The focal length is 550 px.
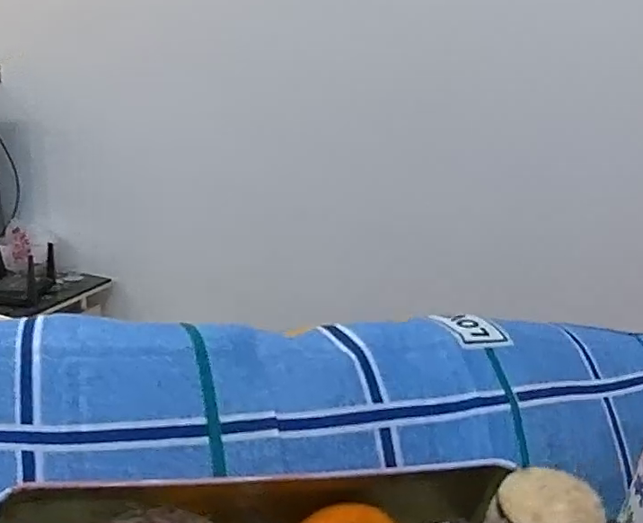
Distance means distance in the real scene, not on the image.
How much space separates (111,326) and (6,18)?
159.7 cm

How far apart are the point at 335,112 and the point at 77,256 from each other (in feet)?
2.80

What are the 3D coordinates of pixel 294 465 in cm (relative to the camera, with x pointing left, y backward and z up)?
(0.9, -21.5, -8.3)

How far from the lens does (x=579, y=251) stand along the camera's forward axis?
3.457 ft

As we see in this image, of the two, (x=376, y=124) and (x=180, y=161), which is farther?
(x=180, y=161)

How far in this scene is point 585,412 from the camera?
0.930ft

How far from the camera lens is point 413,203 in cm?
115.9

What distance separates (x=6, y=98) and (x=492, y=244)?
1387mm

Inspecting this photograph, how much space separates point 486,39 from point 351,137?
37.0 cm

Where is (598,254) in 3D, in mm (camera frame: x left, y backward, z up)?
(-578, -1040, 50)

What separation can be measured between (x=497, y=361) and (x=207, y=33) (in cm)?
115.3

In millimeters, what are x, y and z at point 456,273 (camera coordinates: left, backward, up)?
(-291, -1161, -14)

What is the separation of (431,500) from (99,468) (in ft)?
0.45

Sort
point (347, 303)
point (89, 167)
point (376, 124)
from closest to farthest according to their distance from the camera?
1. point (376, 124)
2. point (347, 303)
3. point (89, 167)

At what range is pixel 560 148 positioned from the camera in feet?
3.37

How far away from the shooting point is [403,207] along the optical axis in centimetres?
116.9

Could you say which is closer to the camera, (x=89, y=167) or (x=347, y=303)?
(x=347, y=303)

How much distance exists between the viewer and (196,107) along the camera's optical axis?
50.01 inches

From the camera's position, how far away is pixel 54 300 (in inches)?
49.84

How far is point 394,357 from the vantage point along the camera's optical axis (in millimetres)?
265

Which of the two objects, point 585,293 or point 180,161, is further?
point 180,161

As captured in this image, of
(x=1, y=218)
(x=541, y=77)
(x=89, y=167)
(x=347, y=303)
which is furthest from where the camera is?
(x=1, y=218)

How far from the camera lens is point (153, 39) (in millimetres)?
1259
